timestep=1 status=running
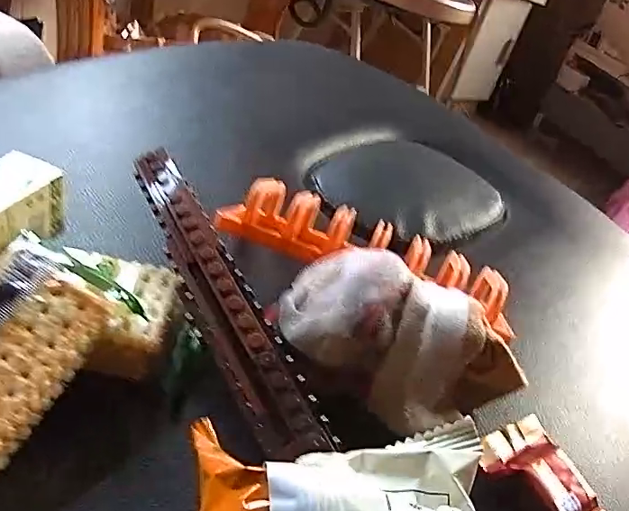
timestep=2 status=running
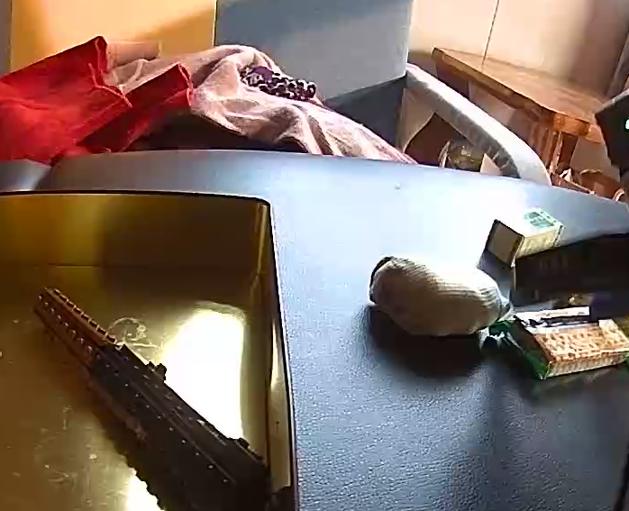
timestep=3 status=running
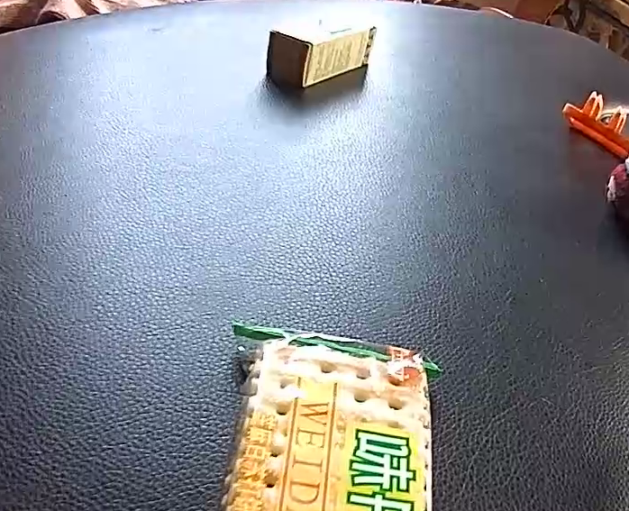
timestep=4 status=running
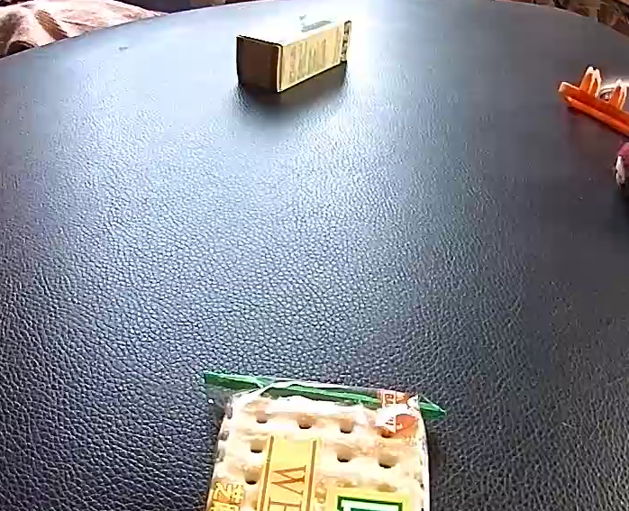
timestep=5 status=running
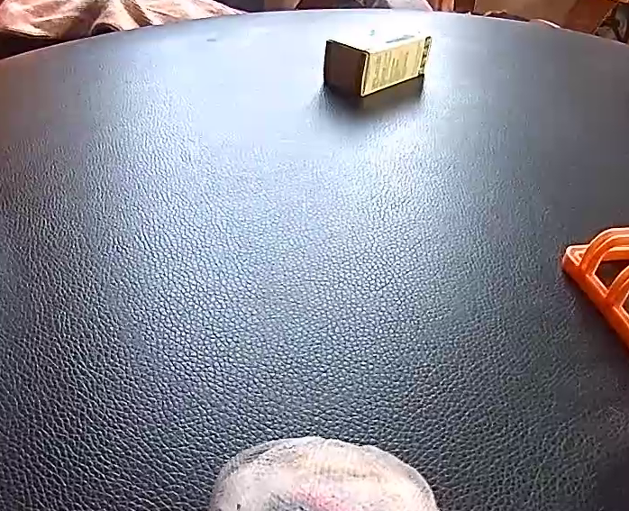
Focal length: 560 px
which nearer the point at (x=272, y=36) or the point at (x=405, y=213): The point at (x=405, y=213)
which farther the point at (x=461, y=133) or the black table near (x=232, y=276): The point at (x=461, y=133)
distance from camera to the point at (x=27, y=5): 51.3 cm
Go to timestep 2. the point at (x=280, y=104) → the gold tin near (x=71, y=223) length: 42.4 cm
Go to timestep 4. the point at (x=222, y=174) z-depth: 23.4 cm
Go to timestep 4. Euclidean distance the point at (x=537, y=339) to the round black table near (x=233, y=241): 11.1 cm
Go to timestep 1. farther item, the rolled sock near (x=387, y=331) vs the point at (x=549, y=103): The point at (x=549, y=103)
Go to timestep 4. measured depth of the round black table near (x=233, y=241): 20.0 cm
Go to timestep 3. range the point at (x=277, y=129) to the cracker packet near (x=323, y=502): 20.7 cm
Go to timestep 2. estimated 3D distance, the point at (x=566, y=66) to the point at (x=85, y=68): 130.4 cm
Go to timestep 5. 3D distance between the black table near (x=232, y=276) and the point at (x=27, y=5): 52.1 cm
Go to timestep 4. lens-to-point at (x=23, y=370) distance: 15.1 cm
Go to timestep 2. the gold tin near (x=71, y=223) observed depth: 31.6 cm
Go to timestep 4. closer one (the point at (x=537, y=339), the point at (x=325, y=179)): The point at (x=537, y=339)
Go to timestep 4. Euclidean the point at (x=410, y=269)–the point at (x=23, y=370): 13.3 cm
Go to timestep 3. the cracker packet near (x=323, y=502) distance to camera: 11.1 cm
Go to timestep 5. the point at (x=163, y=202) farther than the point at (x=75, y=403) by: 7.9 cm
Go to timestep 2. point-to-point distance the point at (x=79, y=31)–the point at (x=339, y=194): 71.1 cm
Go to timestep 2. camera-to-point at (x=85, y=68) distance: 81.7 cm
